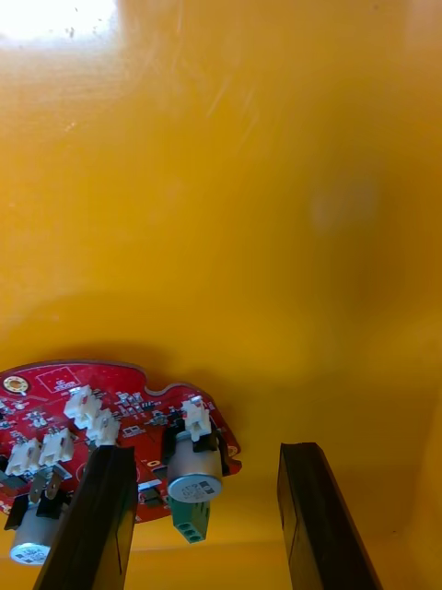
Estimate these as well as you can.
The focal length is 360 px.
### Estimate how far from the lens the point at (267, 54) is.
80 mm or so.

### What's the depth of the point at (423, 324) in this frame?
Somewhere near 109 mm.

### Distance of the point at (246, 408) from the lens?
Maybe 122 mm.

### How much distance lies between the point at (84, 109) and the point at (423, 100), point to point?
Approximately 80 mm.

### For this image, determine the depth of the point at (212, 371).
Looks like 115 mm.

